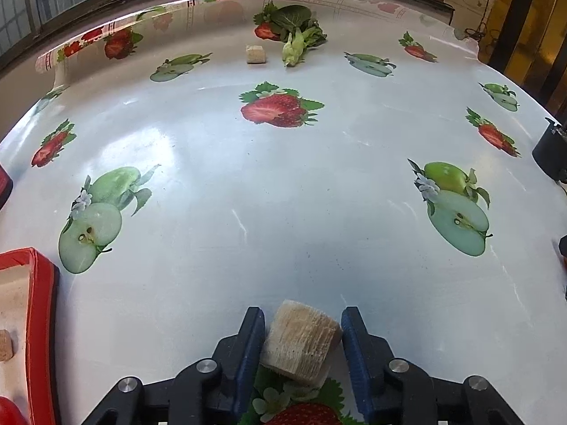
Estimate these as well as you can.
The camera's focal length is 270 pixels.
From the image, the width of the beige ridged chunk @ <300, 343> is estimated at 1.1 in.
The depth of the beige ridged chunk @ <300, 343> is 4.0 in.
